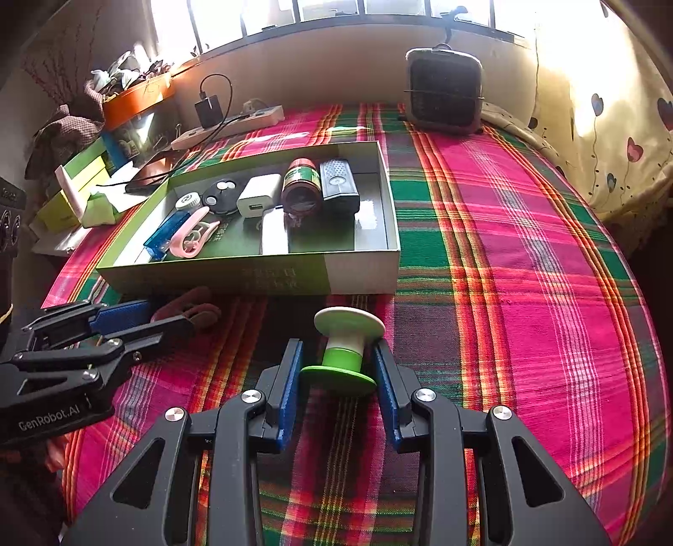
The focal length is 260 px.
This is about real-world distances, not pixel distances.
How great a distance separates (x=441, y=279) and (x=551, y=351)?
8.5 cm

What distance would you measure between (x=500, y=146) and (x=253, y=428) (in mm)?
417

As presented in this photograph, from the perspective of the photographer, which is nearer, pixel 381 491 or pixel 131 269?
pixel 381 491

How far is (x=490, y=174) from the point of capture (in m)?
0.228

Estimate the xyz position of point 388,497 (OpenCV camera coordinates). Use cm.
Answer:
(2.3, 9.3, 8.0)

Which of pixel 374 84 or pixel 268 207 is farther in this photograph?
pixel 374 84

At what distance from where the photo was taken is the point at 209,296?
0.152 metres

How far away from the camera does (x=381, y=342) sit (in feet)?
0.370

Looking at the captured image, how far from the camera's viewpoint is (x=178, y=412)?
63 millimetres

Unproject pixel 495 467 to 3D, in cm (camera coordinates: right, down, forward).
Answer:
(4.4, 5.1, 4.6)

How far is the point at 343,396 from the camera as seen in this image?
0.371ft

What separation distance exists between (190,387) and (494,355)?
0.169 metres

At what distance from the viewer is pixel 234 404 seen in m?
0.071

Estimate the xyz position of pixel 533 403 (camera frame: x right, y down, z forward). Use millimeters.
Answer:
(103, 63, 92)

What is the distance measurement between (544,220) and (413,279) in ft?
0.514

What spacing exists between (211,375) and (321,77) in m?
0.587

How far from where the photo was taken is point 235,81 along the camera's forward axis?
1.491ft

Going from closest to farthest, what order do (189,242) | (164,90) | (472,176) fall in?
(189,242) < (472,176) < (164,90)

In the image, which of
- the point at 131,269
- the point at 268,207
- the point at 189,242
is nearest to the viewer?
the point at 131,269

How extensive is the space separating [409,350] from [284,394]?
0.232 feet

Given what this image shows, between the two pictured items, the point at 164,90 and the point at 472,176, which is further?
the point at 164,90

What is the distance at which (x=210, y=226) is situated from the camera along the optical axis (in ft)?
0.646

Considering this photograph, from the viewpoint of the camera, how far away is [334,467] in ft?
0.303
